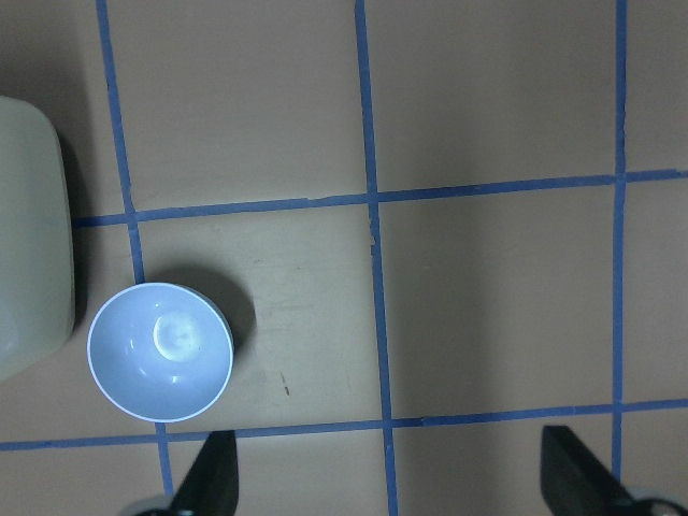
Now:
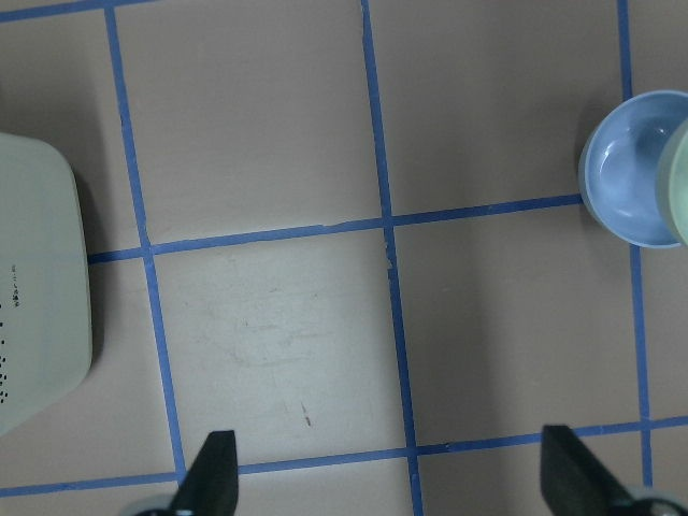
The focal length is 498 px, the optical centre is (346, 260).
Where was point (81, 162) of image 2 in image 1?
[66, 125]
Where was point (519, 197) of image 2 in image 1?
[506, 178]
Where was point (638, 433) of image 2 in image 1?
[609, 416]
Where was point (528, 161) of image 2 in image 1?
[516, 142]
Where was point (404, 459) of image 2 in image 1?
[379, 431]
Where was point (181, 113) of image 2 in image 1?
[167, 78]
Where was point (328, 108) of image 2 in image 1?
[317, 79]
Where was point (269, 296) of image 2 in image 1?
[252, 267]
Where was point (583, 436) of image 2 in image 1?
[555, 416]
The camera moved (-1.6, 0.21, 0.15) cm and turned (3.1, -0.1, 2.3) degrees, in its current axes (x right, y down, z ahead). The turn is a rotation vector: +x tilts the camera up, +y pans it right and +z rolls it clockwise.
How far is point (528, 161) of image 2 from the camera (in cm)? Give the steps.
In image 1: (516, 142)
Lens distortion: small
Corrected for the turn = (516, 142) rotated by (-3.1, 0.1, -2.3) degrees = (511, 163)
Shift in x = 511 - 528 = -17 px
Pixels from centre = 511 - 346 = 165 px
Depth = (focal length · move right - pixels from centre · move ahead) / shift = (498 · (-1.6) - 165 · 0.15) / (-17) = (-796.8 - 24.75) / (-17) = -821.55 / (-17) = 48.3 cm
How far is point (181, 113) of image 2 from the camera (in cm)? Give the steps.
In image 1: (167, 78)
Lens distortion: small
Corrected for the turn = (167, 78) rotated by (-3.1, 0.1, -2.3) degrees = (165, 115)
Shift in x = 165 - 181 = -16 px
Pixels from centre = 165 - 346 = -181 px
Depth = (focal length · move right - pixels from centre · move ahead) / shift = (498 · (-1.6) - (-181) · 0.15) / (-16) = (-796.8 - (-27.15)) / (-16) = -769.65 / (-16) = 48.1 cm
